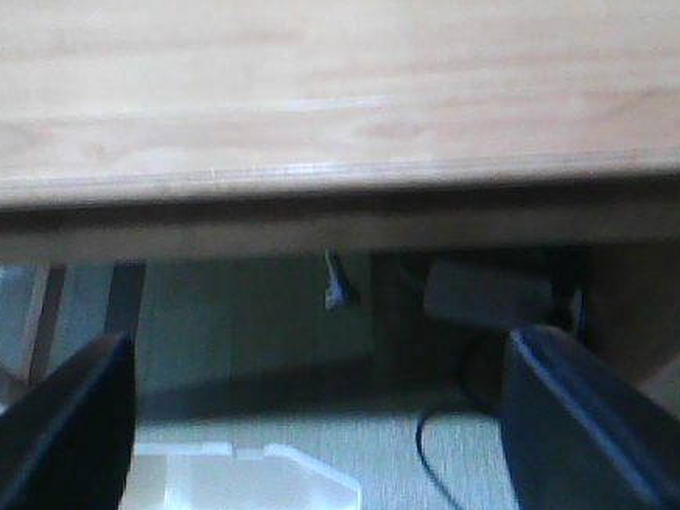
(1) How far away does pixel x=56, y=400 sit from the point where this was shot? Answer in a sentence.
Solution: That's 9.5 cm.
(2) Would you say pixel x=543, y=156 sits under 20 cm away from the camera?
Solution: no
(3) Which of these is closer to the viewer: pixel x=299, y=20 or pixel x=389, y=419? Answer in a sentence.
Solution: The closer one is pixel x=299, y=20.
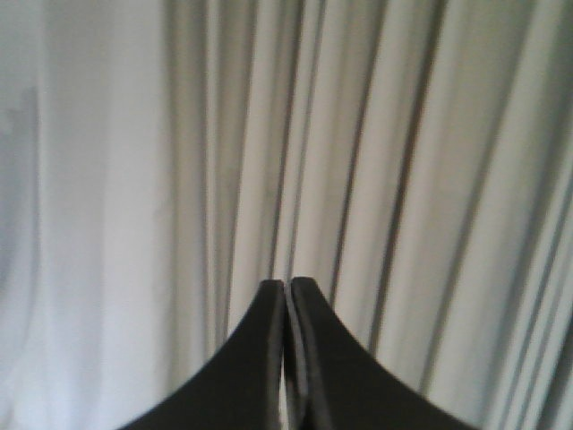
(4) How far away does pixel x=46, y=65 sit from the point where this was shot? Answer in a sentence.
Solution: That's 83.4 cm.
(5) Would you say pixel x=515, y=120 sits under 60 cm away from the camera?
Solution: no
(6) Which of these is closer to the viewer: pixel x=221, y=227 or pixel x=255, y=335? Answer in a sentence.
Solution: The closer one is pixel x=255, y=335.
